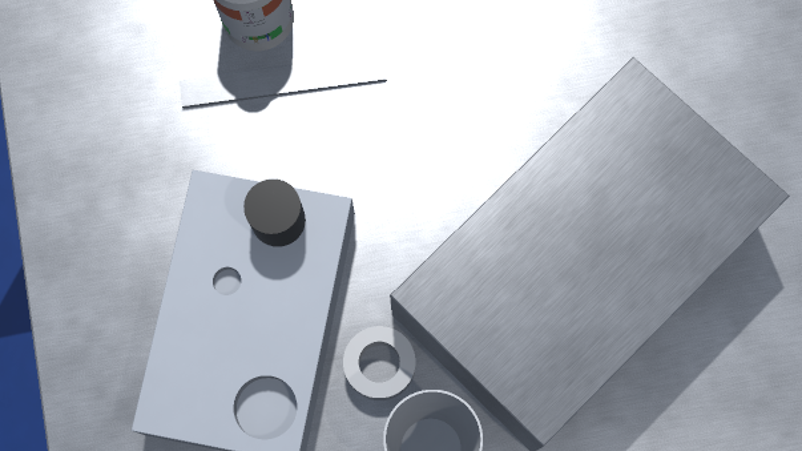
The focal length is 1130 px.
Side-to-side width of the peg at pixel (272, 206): 4.2 centimetres
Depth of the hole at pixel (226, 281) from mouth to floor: 0.9 centimetres
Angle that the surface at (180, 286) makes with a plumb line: 90 deg
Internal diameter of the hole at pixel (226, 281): 2.2 centimetres
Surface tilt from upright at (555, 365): 90 deg
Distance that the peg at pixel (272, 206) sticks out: 3.9 centimetres
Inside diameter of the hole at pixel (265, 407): 4.8 centimetres
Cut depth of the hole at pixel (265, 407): 1.4 centimetres
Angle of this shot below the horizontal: 75 deg
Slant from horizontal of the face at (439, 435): 0 deg
